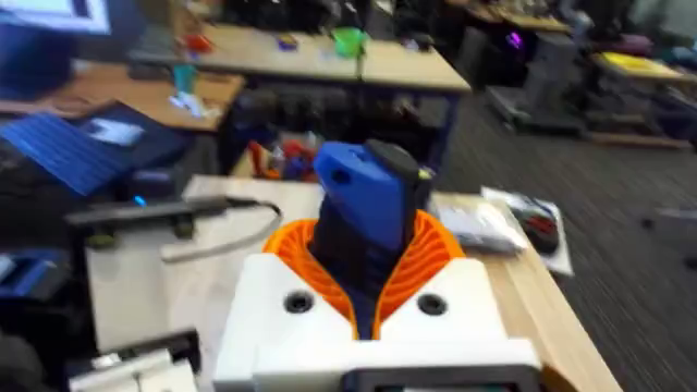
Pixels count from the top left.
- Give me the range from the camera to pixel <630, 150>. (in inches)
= 152.6
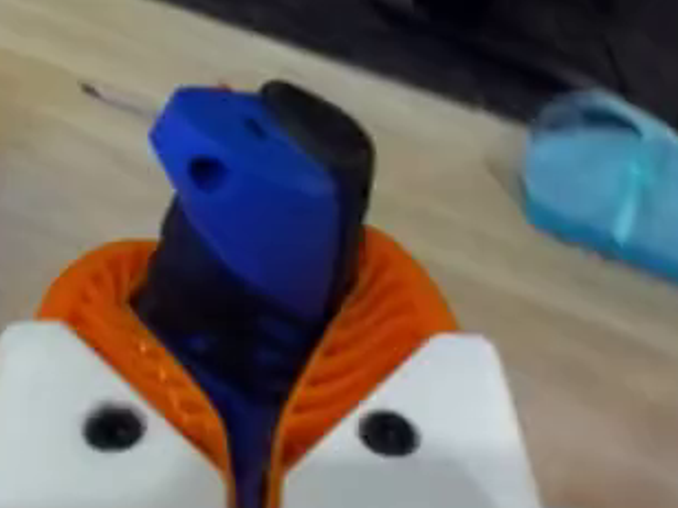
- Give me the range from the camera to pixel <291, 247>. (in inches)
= 6.4
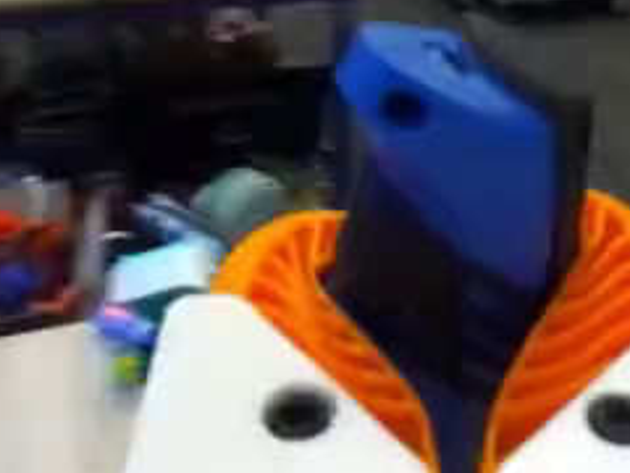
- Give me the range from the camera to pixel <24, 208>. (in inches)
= 53.9
